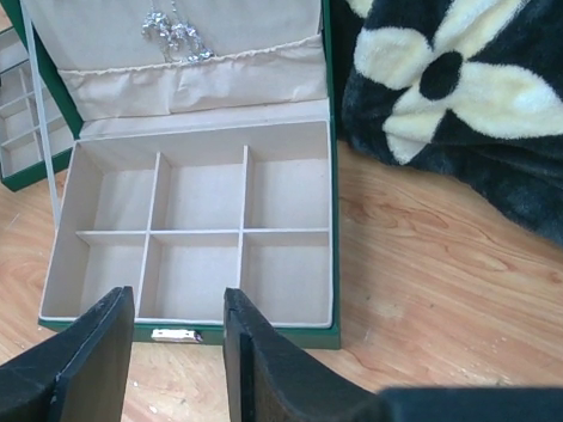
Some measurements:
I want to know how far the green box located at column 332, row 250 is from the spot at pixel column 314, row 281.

The distance is about 6.1 centimetres.

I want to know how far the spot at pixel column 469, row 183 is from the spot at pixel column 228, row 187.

The distance is about 19.3 centimetres.

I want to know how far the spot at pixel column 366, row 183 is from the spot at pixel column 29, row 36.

The distance is about 29.7 centimetres.

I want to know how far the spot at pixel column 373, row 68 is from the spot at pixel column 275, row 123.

The distance is about 8.7 centimetres.

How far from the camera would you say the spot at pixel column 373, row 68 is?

Roughly 37.3 centimetres.

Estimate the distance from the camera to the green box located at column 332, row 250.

Around 36.5 centimetres.

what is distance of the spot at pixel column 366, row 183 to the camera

Estimated at 45.6 centimetres.

